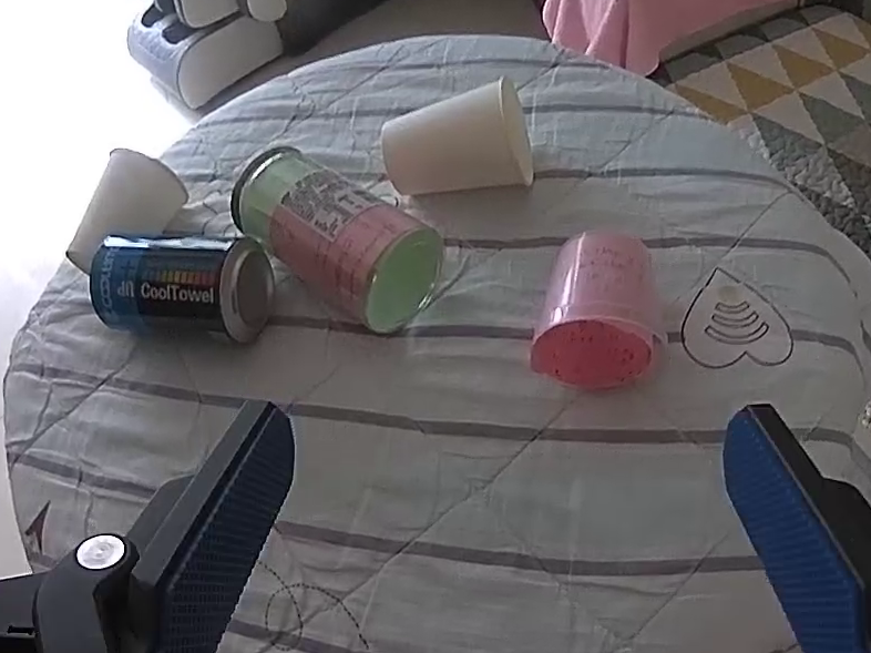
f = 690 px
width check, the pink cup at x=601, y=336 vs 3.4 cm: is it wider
yes

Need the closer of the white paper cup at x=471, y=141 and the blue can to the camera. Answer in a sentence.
It looks like the blue can is nearer.

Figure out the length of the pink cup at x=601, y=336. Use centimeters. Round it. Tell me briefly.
Maybe 8 cm.

